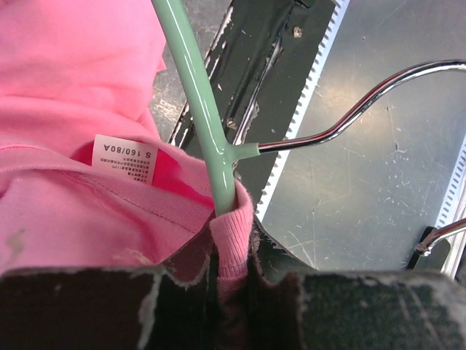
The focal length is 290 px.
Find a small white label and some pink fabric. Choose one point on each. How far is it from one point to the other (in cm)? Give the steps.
Small white label: pixel (129, 160), depth ≈ 18.3 cm
Pink fabric: pixel (81, 61), depth ≈ 17.9 cm
Offset in the image plane ≈ 6.9 cm
Depth offset = 18.3 − 17.9 = 0.4 cm
Total distance = √(offset in the image plane² + depth offset²) = √(6.9² + 0.4²) = 6.9 cm
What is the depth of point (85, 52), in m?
0.178
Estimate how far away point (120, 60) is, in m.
0.192
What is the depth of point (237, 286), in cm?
8.6
